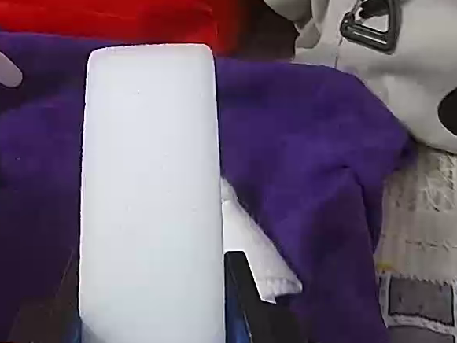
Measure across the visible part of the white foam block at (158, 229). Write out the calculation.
Real size ≈ 3.1 cm
Endpoints: (80, 231), (221, 228)
Apparent size = √((221 − 80)² + (231 − 228)²) = 141 px
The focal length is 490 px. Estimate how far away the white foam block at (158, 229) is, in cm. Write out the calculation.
Distance = focal length × real size / apparent size = 490 × 3.1 / 141 = 10.8 cm
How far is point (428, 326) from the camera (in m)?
0.191
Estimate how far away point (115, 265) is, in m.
0.101
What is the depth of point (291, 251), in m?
0.216
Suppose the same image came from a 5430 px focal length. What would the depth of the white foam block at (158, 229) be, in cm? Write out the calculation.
Distance = focal length × real size / apparent size = 5430 × 3.1 / 141 = 119.4 cm
